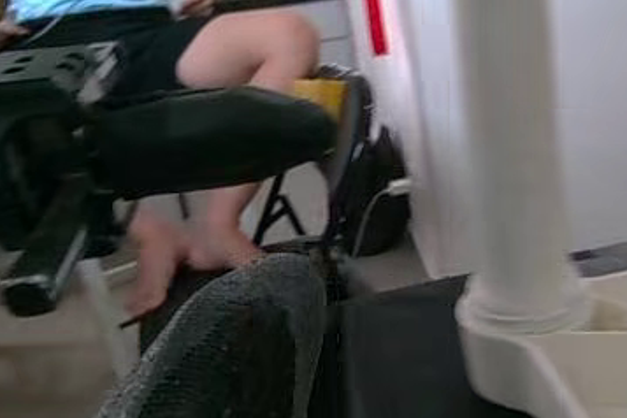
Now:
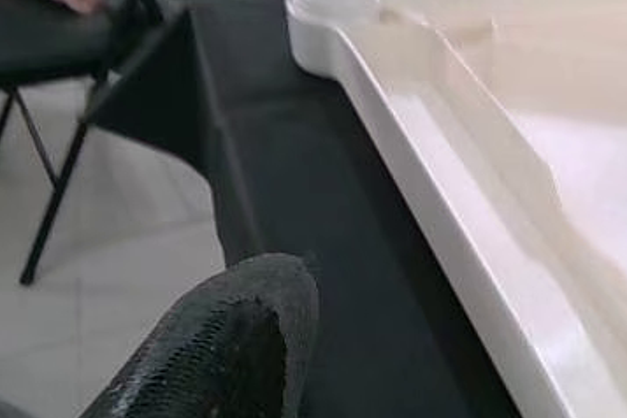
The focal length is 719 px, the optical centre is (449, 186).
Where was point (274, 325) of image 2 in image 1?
on the gripper
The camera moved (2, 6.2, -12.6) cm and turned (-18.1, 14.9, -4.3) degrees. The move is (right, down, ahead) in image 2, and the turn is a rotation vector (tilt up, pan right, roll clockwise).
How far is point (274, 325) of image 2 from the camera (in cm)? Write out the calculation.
Match in image 1: it moves with the camera, so can't triangulate
Depth: about 8.2 cm
